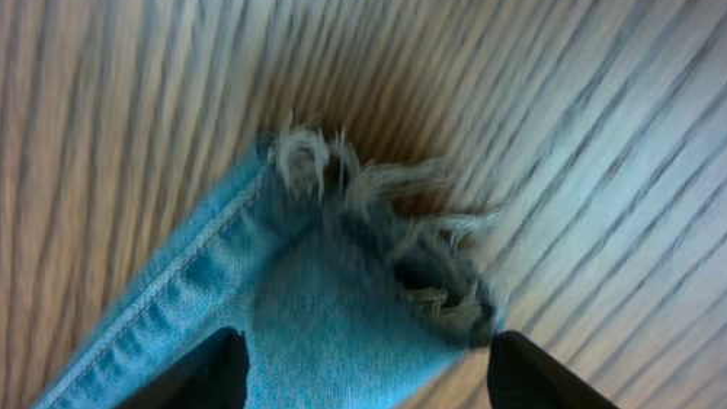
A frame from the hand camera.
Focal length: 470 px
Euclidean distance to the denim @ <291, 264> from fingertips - 0.028 metres
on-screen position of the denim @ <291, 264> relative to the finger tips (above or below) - above
